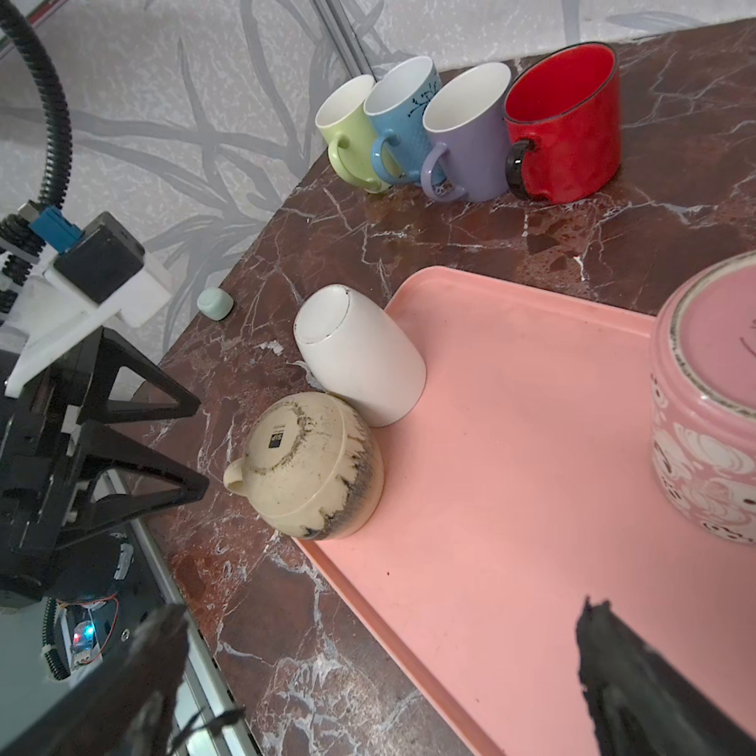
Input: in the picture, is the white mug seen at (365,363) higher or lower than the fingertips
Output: higher
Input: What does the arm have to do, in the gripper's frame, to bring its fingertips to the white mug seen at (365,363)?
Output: left by 13mm, down by 45mm, forward by 231mm
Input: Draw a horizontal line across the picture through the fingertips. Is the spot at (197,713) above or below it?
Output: below
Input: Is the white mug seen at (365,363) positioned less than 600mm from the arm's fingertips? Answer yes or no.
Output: yes
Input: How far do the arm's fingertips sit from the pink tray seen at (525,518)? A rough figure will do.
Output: 210mm
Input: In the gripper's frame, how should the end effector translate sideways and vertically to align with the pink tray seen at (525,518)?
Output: right by 94mm, down by 112mm
